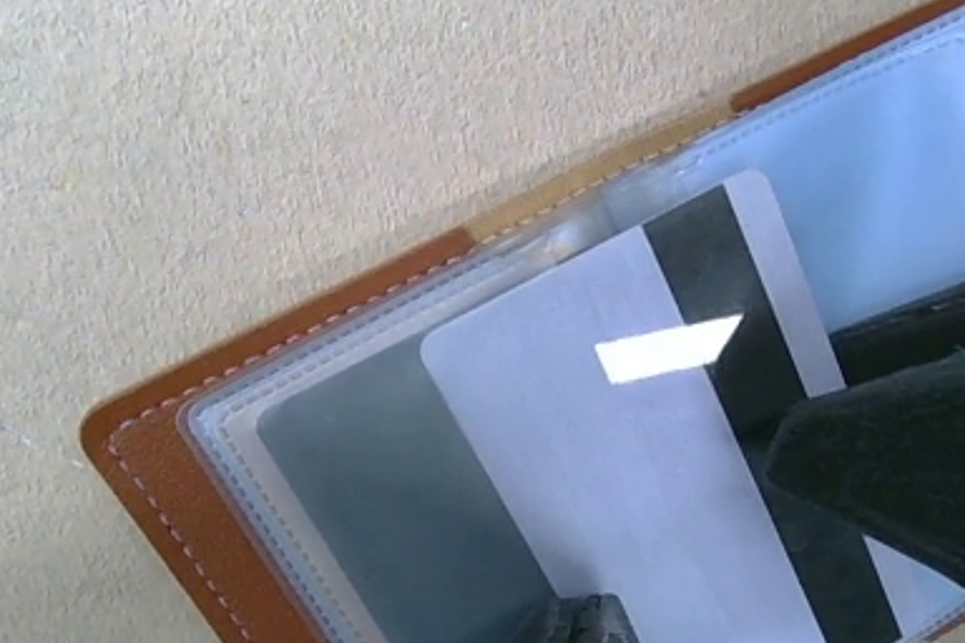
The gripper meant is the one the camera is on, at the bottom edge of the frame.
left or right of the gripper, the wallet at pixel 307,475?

left

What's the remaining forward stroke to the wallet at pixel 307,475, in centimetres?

0.9 centimetres

